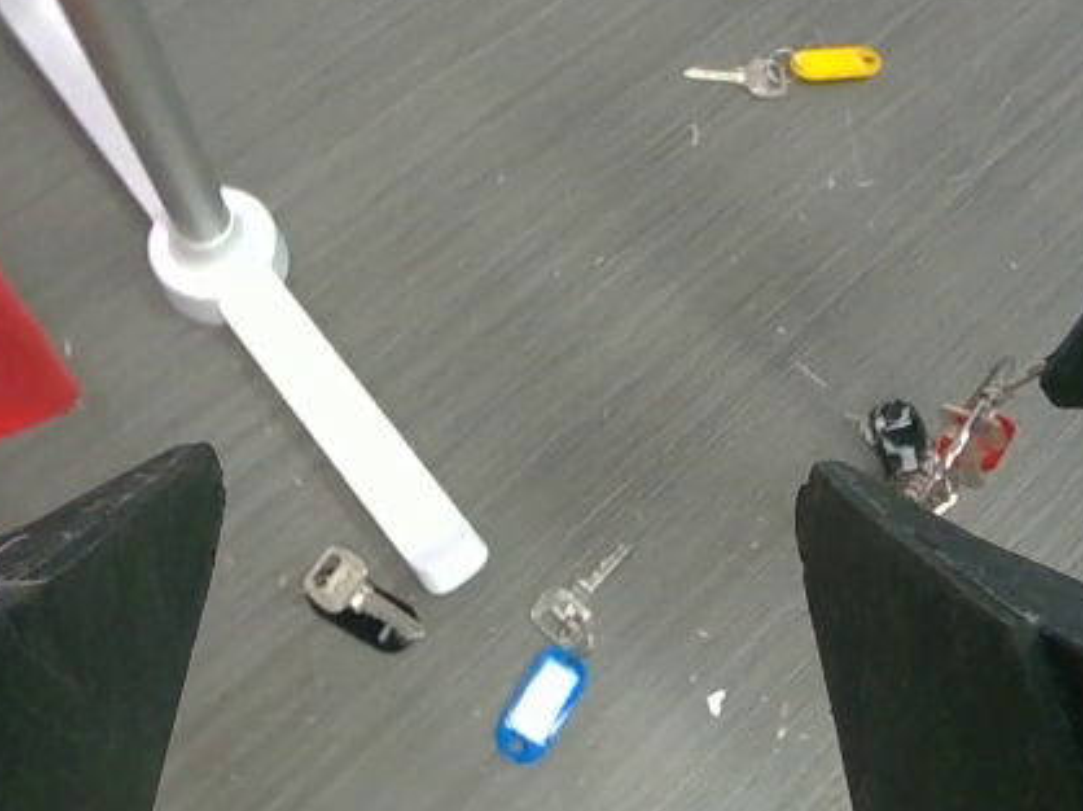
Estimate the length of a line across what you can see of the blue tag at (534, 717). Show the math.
True size: about 4.6 cm
Edge pixels: (511, 758), (571, 655)
Apparent size = sqrt((571 - 511)^2 + (758 - 655)^2) = 119 px
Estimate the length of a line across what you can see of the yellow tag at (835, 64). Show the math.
True size: about 4.7 cm
Edge pixels: (791, 64), (879, 64)
Apparent size = 879 - 791 = 88 px
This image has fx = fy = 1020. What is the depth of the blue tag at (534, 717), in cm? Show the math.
Distance = focal length * true size / apparent size = 1020 * 4.6 / 119 = 39.4 cm
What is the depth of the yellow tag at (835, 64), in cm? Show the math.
Distance = focal length * true size / apparent size = 1020 * 4.7 / 88 = 54.5 cm
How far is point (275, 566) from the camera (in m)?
0.422
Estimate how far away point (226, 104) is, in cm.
50.4
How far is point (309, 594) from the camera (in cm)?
41.4
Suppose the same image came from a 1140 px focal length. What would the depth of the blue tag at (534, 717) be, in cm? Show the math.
Distance = focal length * true size / apparent size = 1140 * 4.6 / 119 = 44.1 cm
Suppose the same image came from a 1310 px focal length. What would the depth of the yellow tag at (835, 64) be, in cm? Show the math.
Distance = focal length * true size / apparent size = 1310 * 4.7 / 88 = 70.0 cm
